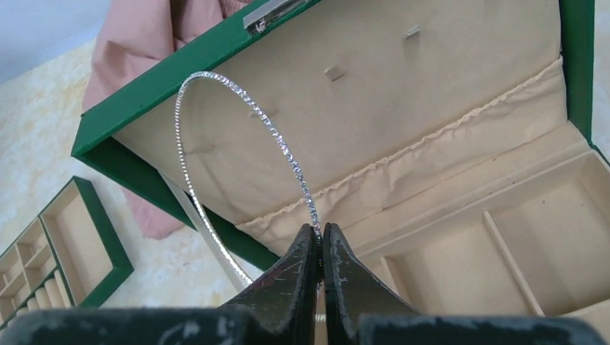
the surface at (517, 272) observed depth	25.1 cm
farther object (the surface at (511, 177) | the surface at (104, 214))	the surface at (104, 214)
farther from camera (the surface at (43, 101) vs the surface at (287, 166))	the surface at (43, 101)
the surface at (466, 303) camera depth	28.5 cm
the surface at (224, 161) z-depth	22.5 cm
